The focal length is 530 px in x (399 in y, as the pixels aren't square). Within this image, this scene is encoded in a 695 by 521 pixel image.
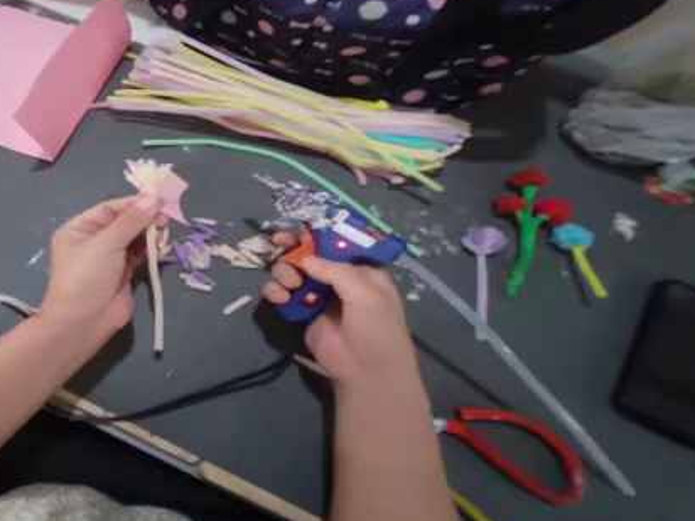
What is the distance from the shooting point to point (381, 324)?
376mm

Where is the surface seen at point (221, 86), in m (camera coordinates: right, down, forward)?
(-0.106, -0.212, 0.468)

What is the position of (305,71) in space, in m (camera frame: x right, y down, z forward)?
(-0.034, -0.242, 0.516)

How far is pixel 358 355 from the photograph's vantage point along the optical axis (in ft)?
1.26

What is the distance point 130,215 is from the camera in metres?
0.33

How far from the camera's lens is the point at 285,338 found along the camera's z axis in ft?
1.49

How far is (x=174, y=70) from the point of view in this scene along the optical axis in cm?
44.6

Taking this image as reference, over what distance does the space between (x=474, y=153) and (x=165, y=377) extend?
0.42 metres

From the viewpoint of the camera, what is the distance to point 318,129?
500mm

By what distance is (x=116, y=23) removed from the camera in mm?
433

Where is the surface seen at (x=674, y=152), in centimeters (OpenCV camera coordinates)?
(28.0, -14.0, 62.7)

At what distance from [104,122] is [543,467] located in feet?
1.66

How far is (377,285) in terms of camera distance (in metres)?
0.39

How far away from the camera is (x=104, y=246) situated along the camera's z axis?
1.034ft
